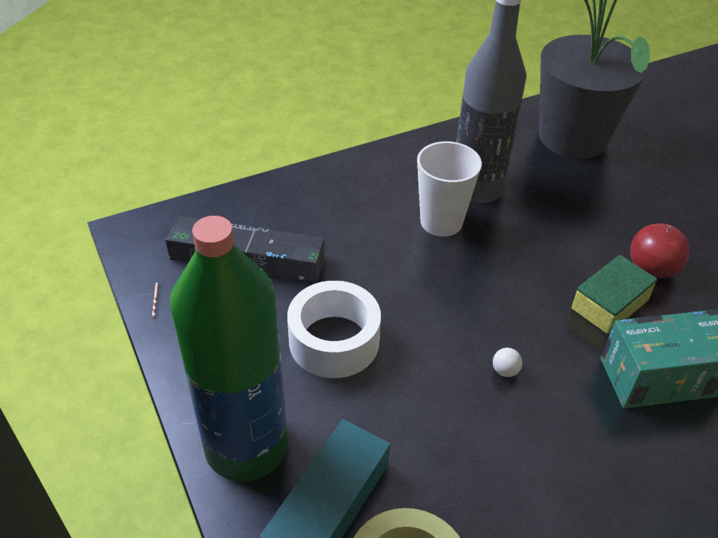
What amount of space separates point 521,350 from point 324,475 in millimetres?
294

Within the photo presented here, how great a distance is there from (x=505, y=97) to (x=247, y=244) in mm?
368

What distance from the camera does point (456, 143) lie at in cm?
102.7

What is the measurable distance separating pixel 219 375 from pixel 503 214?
54.9cm

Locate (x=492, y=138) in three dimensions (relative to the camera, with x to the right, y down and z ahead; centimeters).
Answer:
(17.2, -16.9, 102.4)

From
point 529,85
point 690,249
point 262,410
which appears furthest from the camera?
point 529,85

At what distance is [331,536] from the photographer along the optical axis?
2.379 ft

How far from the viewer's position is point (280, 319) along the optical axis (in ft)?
3.125

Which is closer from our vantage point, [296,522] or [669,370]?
[296,522]

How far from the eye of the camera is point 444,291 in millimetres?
989

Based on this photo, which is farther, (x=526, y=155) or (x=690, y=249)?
(x=526, y=155)

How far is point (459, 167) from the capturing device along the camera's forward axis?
1.044 m

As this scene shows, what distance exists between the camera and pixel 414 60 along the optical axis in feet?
10.089

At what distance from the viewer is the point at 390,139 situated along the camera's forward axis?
3.941 ft

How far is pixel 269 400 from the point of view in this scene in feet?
2.392

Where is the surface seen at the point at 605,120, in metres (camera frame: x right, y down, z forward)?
(0.347, -0.209, 1.118)

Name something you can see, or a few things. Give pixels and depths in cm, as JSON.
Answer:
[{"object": "box", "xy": [260, 248], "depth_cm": 98.3}, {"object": "cup", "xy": [443, 194], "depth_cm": 99.3}]

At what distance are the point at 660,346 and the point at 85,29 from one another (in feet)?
9.633
